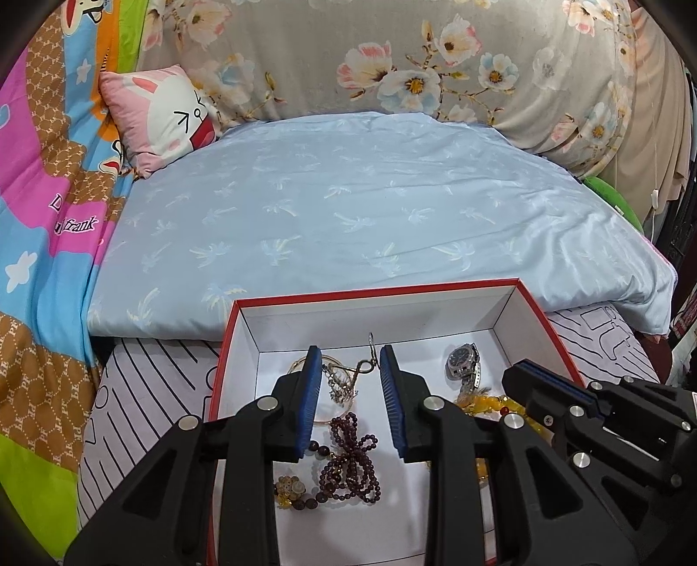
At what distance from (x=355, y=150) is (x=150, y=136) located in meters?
0.525

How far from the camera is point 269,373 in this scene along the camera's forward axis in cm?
20.4

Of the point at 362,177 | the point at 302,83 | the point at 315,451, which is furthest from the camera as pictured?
the point at 302,83

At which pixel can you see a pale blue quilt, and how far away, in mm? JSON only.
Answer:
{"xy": [370, 209], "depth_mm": 332}

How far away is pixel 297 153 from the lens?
52.4 cm

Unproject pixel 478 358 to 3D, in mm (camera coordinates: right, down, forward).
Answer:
(110, 64, 202)

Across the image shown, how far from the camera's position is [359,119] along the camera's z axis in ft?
2.452

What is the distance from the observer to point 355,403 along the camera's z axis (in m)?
0.187

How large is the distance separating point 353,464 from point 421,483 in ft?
0.165

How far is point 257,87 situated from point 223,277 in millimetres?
789

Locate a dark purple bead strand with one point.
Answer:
(351, 462)

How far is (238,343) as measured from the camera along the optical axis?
0.561 feet

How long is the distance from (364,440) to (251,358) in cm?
10.6

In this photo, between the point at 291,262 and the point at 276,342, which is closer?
the point at 276,342

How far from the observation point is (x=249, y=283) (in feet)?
0.752

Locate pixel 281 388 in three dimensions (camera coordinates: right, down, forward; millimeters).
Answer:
(-25, 39, 92)

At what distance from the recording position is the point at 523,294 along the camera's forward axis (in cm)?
18.9

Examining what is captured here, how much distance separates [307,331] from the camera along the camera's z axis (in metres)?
0.204

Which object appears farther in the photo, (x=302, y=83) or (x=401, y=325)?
(x=302, y=83)

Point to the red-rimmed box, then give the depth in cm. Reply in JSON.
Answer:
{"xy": [440, 288], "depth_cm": 19.3}
